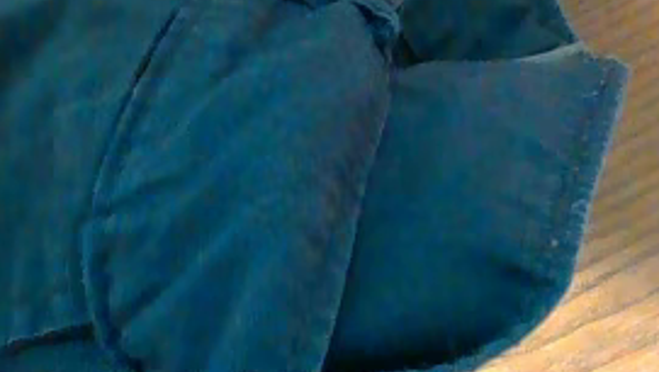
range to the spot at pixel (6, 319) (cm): 18.3
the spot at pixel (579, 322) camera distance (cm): 24.3
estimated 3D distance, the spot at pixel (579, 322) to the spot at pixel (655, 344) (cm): 2.3
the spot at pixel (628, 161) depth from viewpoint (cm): 25.3
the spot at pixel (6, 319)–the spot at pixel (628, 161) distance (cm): 18.5
